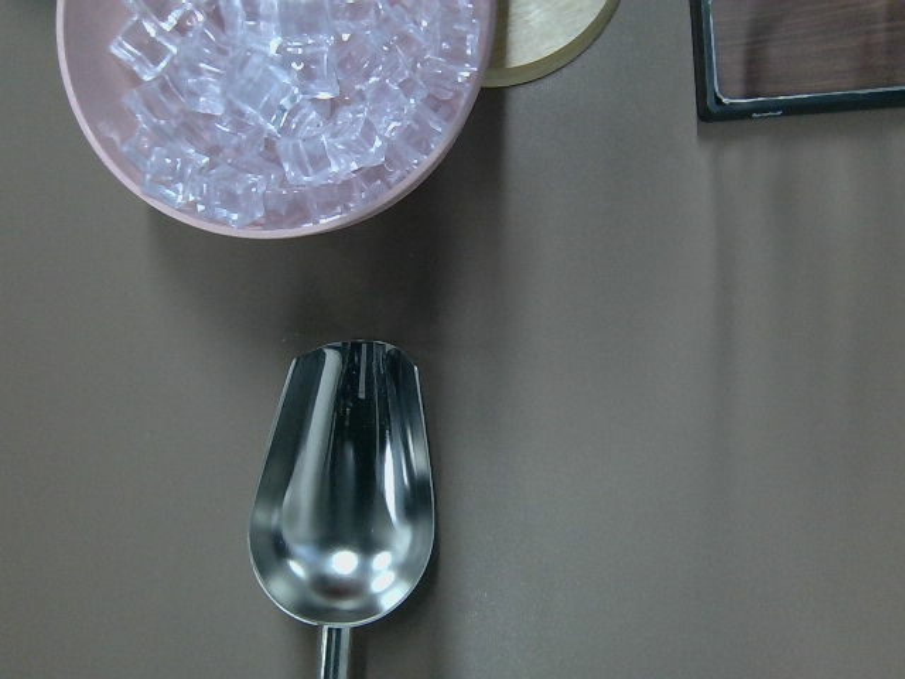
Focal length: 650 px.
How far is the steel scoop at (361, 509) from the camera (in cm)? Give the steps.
True size ≈ 9.6 cm
Edge pixels: (253, 509), (434, 509)
Size in pixels = 434 − 253 = 181 px
Depth = focal length × true size ÷ size in pixels = 650 × 9.6 ÷ 181 = 34.5 cm
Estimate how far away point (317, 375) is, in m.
0.358
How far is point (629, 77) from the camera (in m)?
0.366
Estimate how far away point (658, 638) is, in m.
0.361
